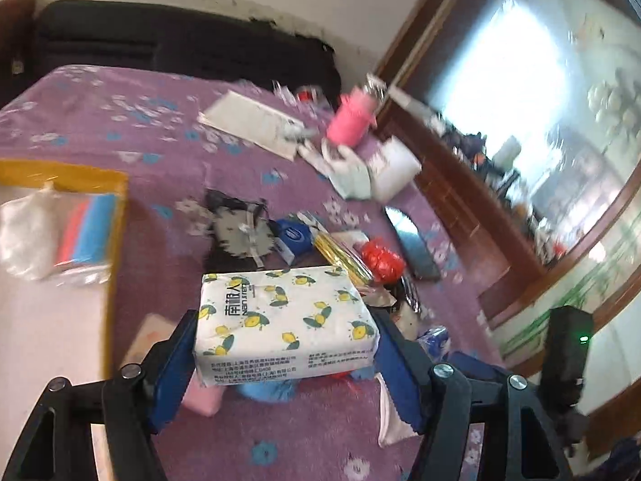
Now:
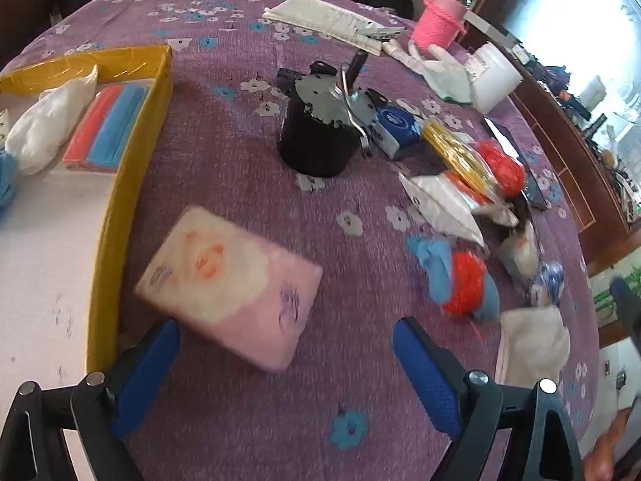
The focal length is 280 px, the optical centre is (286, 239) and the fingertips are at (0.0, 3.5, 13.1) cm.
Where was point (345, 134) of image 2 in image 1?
[248, 262]
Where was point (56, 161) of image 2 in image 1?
[46, 265]
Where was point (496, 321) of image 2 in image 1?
[373, 379]
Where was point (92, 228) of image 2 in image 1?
[91, 312]
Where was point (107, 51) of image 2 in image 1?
[70, 152]
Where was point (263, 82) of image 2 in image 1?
[194, 202]
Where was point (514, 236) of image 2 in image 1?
[393, 313]
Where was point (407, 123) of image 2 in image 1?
[302, 236]
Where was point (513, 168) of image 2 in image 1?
[391, 262]
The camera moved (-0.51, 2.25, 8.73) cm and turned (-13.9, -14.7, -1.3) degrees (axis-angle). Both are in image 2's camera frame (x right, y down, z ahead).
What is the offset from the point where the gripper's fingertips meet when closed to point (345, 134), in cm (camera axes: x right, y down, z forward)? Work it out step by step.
Same point in image 1: (248, 262)
Lens distortion: too large to triangulate
Estimated depth ≈ 15.6 cm
Right of the camera ≈ 3.5 cm
Down from the camera ≈ -6.3 cm
From the fingertips = (right, down, depth) - fingertips = (3.5, -6.3, 15.6) - (0.0, 3.5, 13.1) = (3.5, -9.8, 2.5) cm
Would closing now pinch that exact spot? no
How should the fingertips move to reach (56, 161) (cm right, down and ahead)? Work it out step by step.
Same point in image 1: (46, 265)
Lens distortion: too large to triangulate
Estimated depth ≈ 14.5 cm
Right of the camera ≈ -16.8 cm
Down from the camera ≈ -5.7 cm
From the fingertips = (right, down, depth) - fingertips = (-16.8, -5.7, 14.5) - (0.0, 3.5, 13.1) = (-16.8, -9.2, 1.4) cm
Would closing now pinch that exact spot? no
